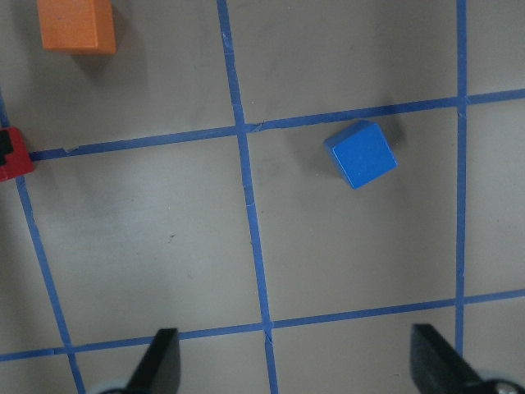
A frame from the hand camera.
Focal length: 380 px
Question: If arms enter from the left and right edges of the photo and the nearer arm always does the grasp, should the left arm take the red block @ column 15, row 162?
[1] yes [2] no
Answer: [1]

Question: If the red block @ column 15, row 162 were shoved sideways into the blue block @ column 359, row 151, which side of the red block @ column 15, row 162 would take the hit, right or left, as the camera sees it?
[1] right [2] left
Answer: [1]

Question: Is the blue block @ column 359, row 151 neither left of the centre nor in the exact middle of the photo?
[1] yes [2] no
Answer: [1]

